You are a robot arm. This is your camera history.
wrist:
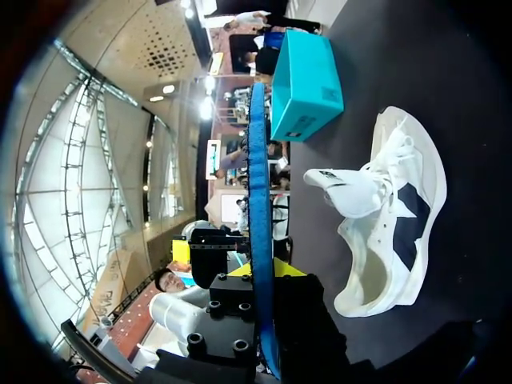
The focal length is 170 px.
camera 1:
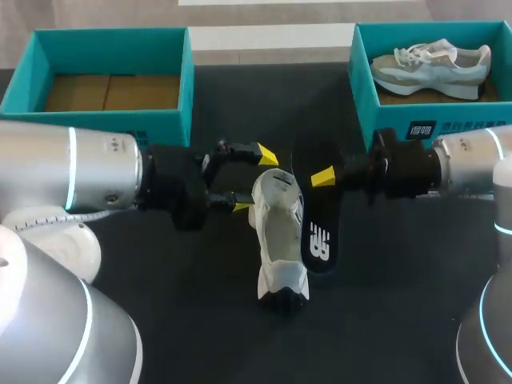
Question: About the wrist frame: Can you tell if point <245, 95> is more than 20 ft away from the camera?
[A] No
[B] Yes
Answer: A

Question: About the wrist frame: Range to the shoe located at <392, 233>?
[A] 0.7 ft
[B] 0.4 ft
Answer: B

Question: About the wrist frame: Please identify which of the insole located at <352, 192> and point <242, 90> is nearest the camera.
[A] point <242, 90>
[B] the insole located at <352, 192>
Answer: B

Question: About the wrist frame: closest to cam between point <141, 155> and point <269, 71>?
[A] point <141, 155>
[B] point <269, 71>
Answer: B

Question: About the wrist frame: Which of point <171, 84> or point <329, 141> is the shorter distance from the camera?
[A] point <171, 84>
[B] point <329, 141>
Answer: B

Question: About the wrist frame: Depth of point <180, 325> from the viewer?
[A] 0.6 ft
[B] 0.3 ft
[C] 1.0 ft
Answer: C

